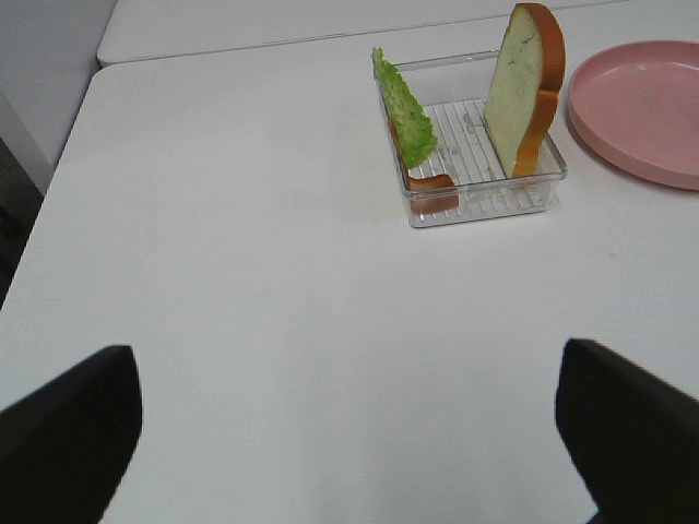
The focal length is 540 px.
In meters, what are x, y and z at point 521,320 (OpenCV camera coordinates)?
(0.131, 0.062, 0.407)

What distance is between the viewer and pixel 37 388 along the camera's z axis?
1.319 ft

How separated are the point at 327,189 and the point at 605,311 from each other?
26.0cm

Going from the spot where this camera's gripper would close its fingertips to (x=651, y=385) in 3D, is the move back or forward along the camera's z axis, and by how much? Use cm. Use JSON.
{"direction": "back", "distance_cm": 2.5}

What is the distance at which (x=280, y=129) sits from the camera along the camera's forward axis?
0.58 metres

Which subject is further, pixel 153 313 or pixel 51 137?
pixel 51 137

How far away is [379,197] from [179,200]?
193mm

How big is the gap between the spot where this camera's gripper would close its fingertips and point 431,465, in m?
0.26

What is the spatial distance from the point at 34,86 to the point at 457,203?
446 millimetres

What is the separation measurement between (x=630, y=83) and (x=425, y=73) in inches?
8.62

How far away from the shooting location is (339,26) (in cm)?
71.2

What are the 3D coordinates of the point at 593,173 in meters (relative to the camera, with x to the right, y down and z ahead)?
(0.228, -0.060, 0.504)

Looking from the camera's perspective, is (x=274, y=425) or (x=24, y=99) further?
(x=24, y=99)

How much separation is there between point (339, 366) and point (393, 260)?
106 millimetres

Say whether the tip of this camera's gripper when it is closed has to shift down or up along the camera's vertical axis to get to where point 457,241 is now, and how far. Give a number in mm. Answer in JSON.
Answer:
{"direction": "up", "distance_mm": 29}

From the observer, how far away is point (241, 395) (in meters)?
0.39

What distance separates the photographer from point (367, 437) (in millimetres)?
359

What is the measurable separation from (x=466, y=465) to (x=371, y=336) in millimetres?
111

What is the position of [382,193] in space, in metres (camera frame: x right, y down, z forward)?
(0.033, -0.042, 0.507)

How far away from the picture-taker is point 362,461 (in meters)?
0.35

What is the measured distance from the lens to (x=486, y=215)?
1.546 ft

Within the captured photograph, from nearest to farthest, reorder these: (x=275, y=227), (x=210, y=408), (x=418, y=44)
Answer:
(x=210, y=408) → (x=275, y=227) → (x=418, y=44)

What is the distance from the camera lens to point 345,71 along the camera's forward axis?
64.5cm

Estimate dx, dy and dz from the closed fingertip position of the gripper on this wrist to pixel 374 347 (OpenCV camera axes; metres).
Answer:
(0.020, 0.050, 0.281)

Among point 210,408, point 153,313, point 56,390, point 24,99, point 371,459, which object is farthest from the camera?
point 24,99

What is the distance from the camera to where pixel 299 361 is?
399mm

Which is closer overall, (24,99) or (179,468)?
(179,468)
